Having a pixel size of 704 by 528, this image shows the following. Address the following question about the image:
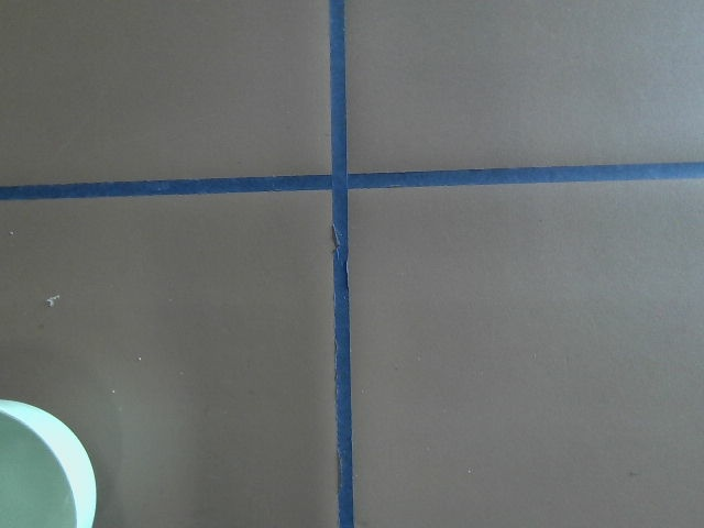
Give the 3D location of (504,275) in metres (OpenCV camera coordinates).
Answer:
(0.101, 0.009, 0.337)

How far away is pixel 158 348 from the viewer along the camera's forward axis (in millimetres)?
349

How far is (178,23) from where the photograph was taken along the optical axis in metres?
0.346

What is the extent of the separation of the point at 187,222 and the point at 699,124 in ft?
1.133

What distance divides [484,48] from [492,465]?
0.277 metres

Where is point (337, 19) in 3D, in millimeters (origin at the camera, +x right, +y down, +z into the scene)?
(-10, -163, 340)

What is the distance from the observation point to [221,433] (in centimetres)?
34.8

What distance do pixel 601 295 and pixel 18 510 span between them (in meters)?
0.423

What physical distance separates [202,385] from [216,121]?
0.181 meters

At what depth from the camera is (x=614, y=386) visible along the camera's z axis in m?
0.334

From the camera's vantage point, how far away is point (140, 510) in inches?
13.83

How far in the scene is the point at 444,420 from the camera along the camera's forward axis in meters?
0.340

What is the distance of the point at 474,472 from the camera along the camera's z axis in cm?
33.9

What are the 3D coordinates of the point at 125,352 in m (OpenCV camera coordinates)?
(-0.156, 0.062, 0.350)

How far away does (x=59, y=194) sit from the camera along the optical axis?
351 mm

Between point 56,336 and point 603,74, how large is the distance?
410 mm

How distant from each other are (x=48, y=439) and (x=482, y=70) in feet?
1.161

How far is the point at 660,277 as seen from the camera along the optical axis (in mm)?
332
